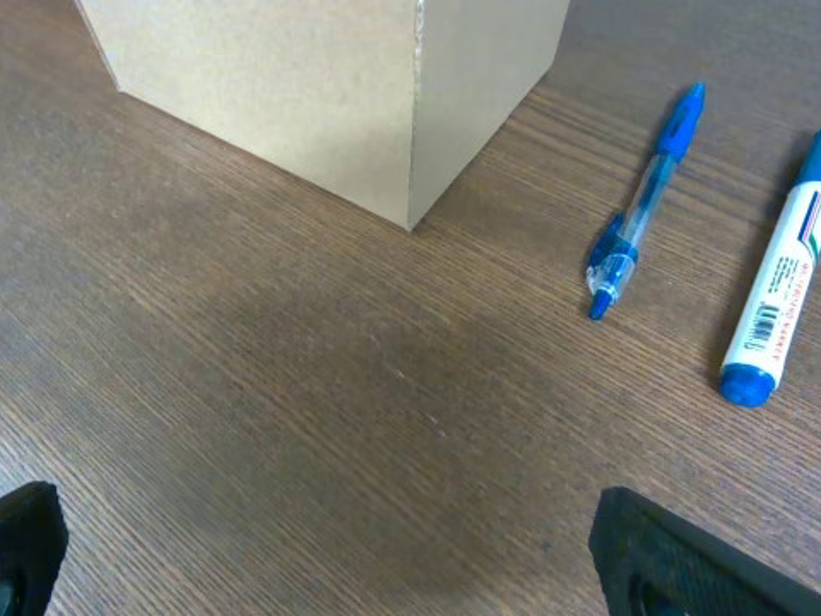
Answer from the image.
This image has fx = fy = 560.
<question>How far is the pen at 614,255 from the fingertips, broken down into sideways, up-down and forward-back? Report lengths in inches. Answer in a sentence.</question>
<answer>Shift 4.3 inches right, 0.0 inches up and 5.2 inches forward.</answer>
<question>How far does the blue marker at 755,360 sit to either side of the jaws? Report lengths in inches. Tell me briefly.</question>
<answer>Should be 5.4 inches right.</answer>
<question>Advance the TCP 2 inches along its approach direction: would it remain short of the blue marker at 755,360?</question>
<answer>yes</answer>
